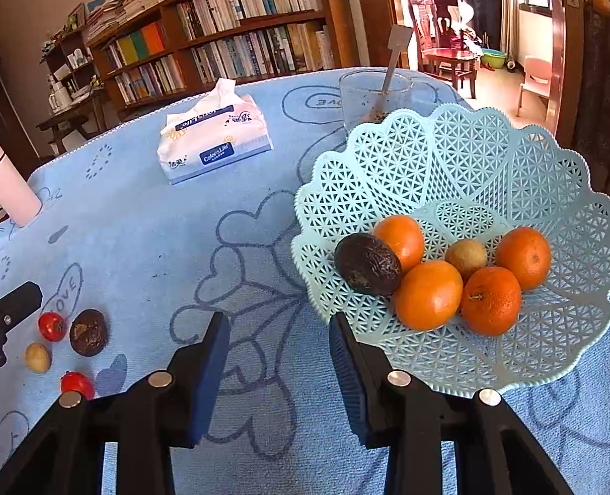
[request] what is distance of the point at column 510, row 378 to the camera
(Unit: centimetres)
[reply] Estimated at 11.0 centimetres.
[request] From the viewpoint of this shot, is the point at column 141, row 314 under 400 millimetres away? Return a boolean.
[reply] True
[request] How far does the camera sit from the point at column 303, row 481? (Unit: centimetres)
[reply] Maybe 12.5 centimetres.
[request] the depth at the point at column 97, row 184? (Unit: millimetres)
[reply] Estimated at 376 millimetres.
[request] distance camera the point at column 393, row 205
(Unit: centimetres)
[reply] Looks like 23.6 centimetres.
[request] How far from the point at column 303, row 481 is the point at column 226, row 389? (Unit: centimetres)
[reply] ~7.2 centimetres
